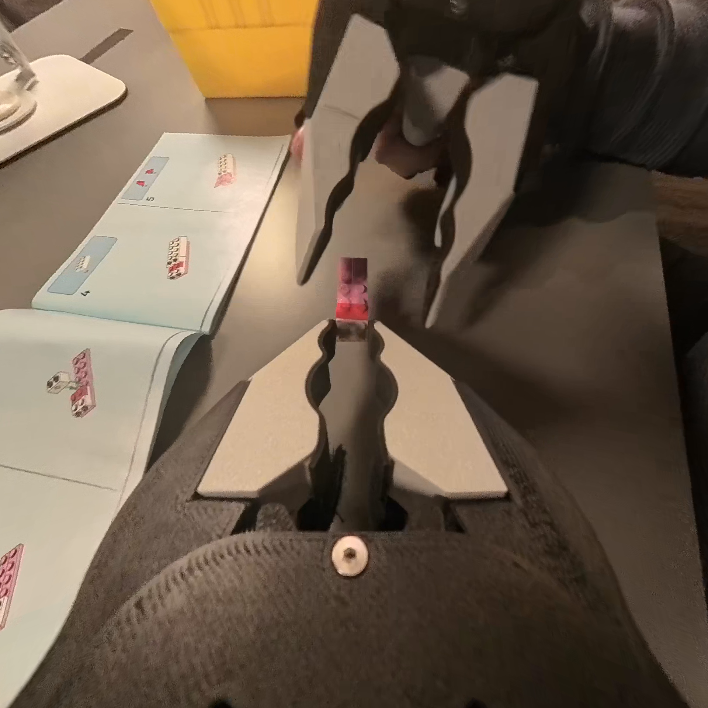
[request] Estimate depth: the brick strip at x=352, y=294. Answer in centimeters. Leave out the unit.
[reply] 15.6
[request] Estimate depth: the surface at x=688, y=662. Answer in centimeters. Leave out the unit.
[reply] 11.1
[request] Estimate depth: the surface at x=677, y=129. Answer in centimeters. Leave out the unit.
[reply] 20.3
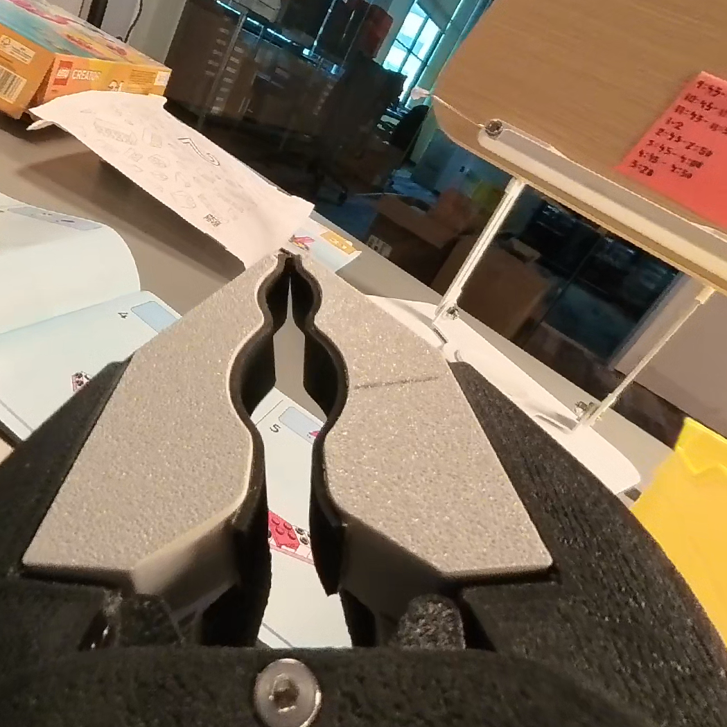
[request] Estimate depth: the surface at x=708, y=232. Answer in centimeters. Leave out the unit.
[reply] 34.5
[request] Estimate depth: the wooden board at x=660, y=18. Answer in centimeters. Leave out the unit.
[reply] 38.3
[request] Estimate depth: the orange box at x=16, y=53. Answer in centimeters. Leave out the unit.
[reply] 37.1
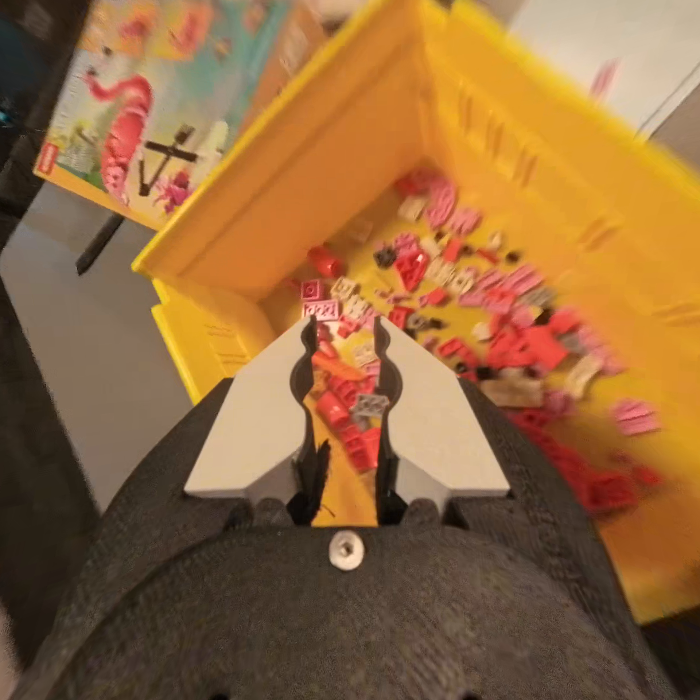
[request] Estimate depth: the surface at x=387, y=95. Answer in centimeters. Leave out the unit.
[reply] 17.2
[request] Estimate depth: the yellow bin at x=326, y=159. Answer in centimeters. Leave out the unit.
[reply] 18.6
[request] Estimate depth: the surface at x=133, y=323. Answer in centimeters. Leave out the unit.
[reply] 32.8
